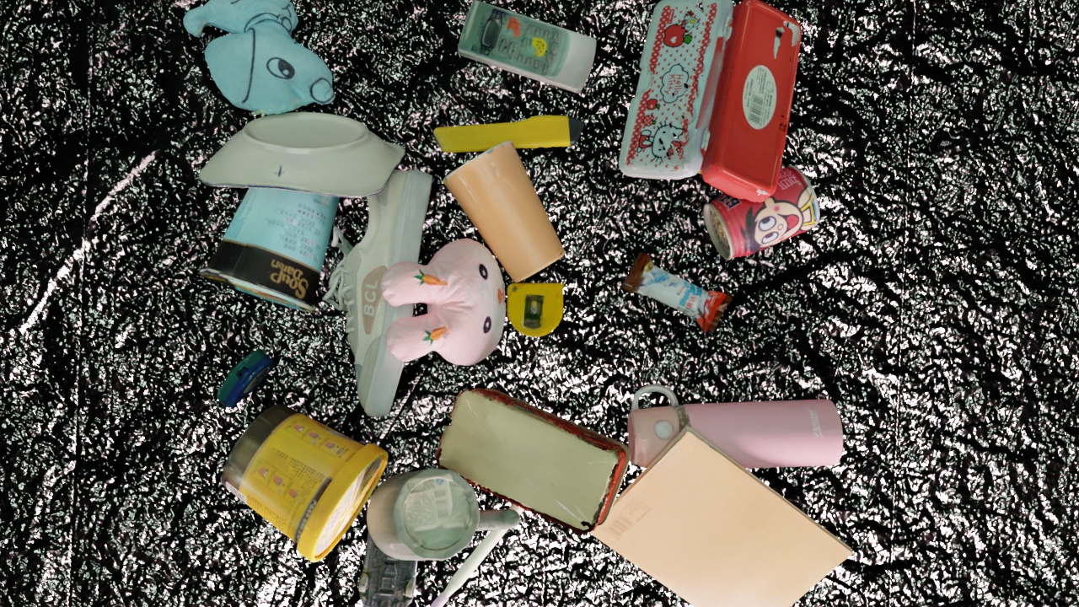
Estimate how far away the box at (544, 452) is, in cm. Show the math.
Opposite edges: (448, 423), (615, 495)
True size: about 17.1 cm
Size in the image = sqrt((615 - 448)^2 + (495 - 423)^2) = 182 px
Focal length: about 770 px
Depth = focal length * true size / size in the image = 770 * 17.1 / 182 = 72.3 cm
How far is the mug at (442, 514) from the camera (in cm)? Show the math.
Opposite edges: (366, 514), (518, 515)
True size: about 14.2 cm
Size in the image = sqrt((518 - 366)^2 + (515 - 514)^2) = 152 px
Depth = focal length * true size / size in the image = 770 * 14.2 / 152 = 71.9 cm
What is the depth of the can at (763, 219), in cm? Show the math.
Opposite edges: (710, 237), (814, 190)
True size: about 11.2 cm
Size in the image = sqrt((814 - 710)^2 + (237 - 190)^2) = 114 px
Depth = focal length * true size / size in the image = 770 * 11.2 / 114 = 75.6 cm
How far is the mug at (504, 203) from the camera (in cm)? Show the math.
Opposite edges: (475, 156), (544, 268)
True size: about 12.9 cm
Size in the image = sqrt((544 - 475)^2 + (268 - 156)^2) = 132 px
Depth = focal length * true size / size in the image = 770 * 12.9 / 132 = 75.2 cm
